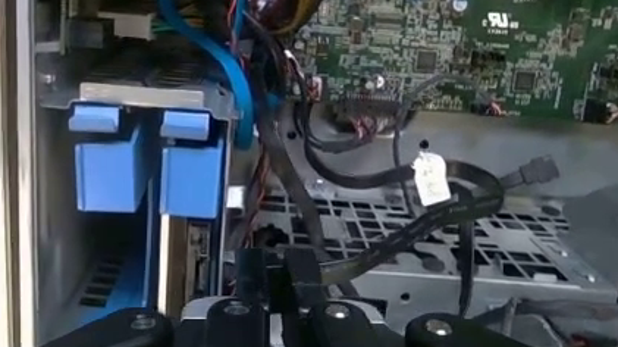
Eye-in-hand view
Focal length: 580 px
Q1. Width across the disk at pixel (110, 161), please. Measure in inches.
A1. Roughly 1.1 in.

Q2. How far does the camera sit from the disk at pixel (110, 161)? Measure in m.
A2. Roughly 0.210 m.

